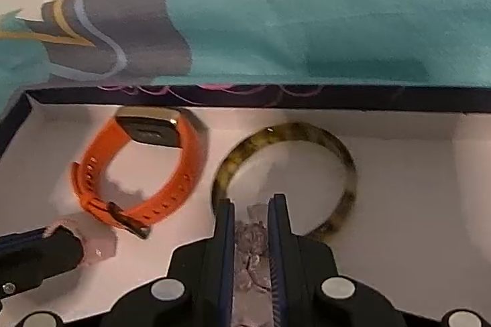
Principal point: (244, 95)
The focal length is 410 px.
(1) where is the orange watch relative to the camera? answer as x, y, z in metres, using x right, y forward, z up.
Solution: (-0.048, 0.200, -0.008)
